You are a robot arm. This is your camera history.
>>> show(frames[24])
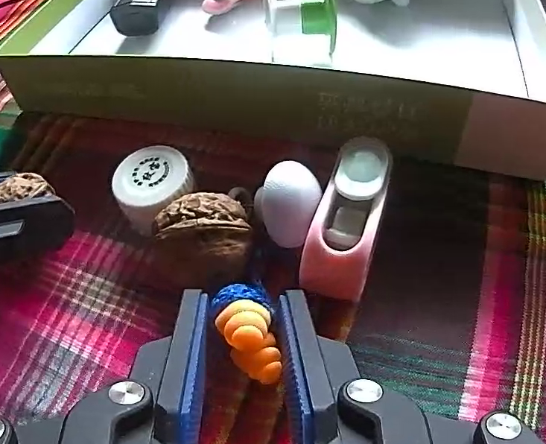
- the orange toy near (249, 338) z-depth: 10.8 cm
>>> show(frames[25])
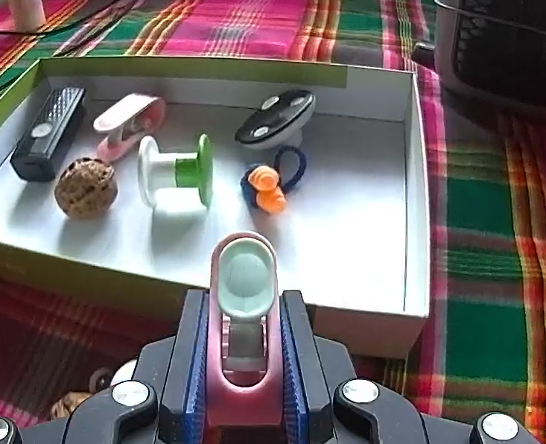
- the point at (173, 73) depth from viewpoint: 25.8 cm
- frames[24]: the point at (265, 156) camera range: 16.8 cm
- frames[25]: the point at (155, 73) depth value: 25.9 cm
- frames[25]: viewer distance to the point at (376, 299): 18.4 cm
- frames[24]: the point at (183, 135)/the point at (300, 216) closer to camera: The point at (300, 216)
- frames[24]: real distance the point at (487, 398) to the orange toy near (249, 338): 6.8 cm
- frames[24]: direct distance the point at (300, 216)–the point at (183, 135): 7.3 cm
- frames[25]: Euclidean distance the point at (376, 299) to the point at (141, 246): 10.7 cm
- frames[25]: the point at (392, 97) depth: 24.3 cm
